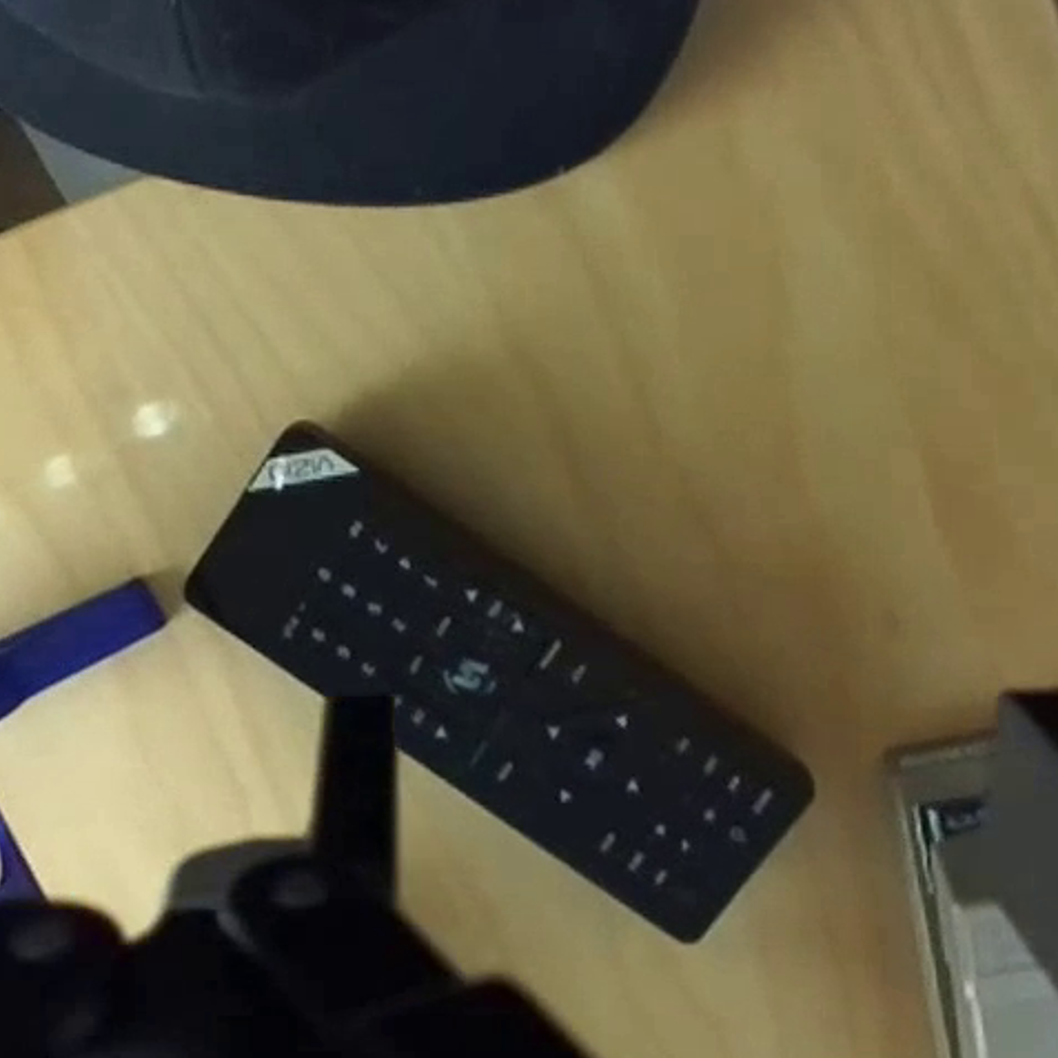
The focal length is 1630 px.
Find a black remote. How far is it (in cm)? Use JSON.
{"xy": [360, 591], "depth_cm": 39.7}
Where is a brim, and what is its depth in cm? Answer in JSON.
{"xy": [509, 80], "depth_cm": 35.5}
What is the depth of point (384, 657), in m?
0.399
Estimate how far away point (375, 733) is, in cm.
15.1
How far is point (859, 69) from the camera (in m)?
0.386
